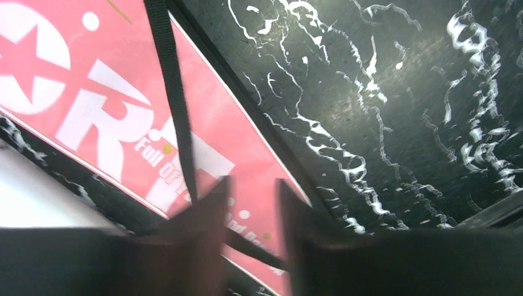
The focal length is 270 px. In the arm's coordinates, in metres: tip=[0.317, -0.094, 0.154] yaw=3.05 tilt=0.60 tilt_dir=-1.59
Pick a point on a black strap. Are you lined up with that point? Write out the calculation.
Black strap: at (247, 250)
Going straight down, the gripper lands at: (260, 132)
Gap right in the picture ≈ -0.013 m
Gap up in the picture ≈ -0.141 m
Picture right, in the arm's axes = (cos(yaw), sin(yaw)) = (cos(3.05), sin(3.05)) = (-0.996, 0.091)
Picture up, in the arm's axes = (-sin(yaw), cos(yaw)) = (-0.091, -0.996)
Move = gap right · picture right + gap up · picture up = -0.013 · (-0.996, 0.091) + (-0.141) · (-0.091, -0.996) = (0.026, 0.139) m
Goal = tip + move = (0.317, -0.094) + (0.026, 0.139) = (0.343, 0.045) m
Length of the move = √(0.026² + 0.139²) = 0.141 m
Lined up (within 0.02 m)? 0.141 ≥ 0.02, so no
